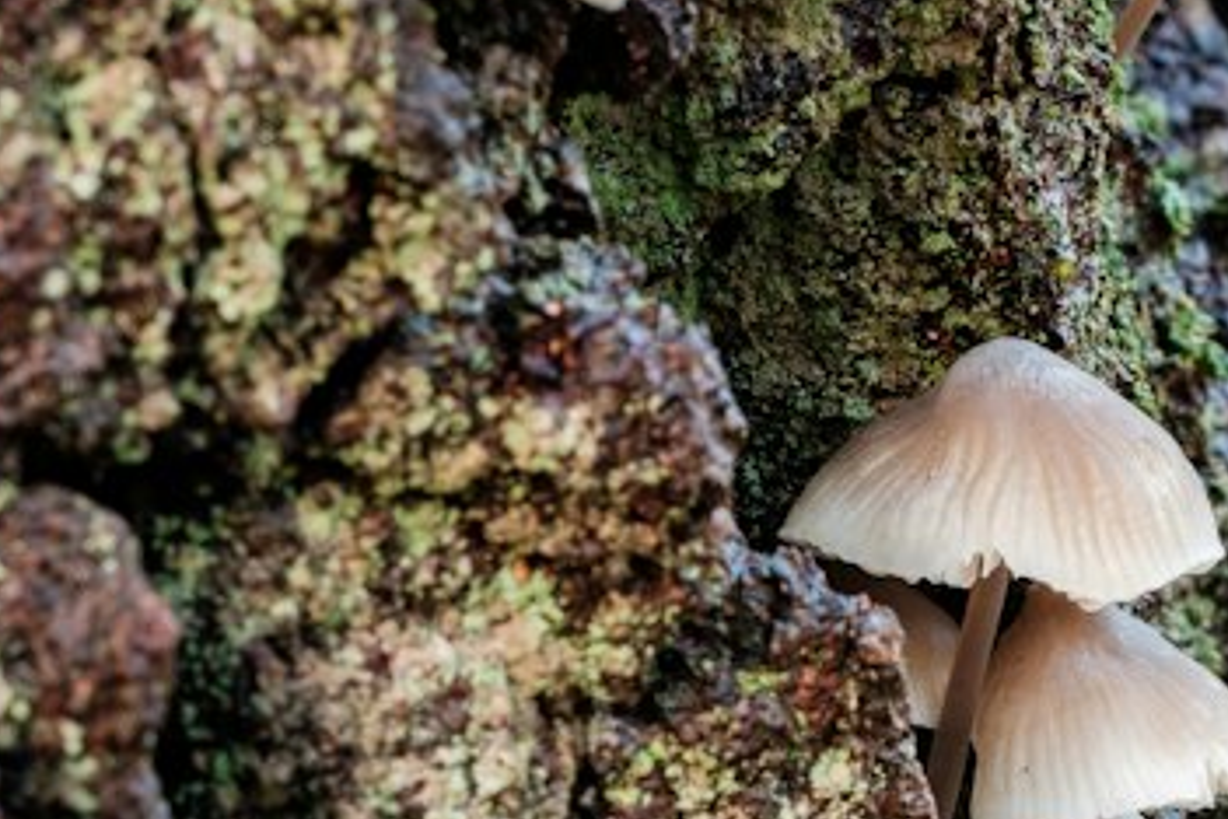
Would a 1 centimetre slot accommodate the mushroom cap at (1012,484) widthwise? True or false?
false
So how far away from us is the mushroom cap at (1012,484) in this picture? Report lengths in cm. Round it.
~31 centimetres
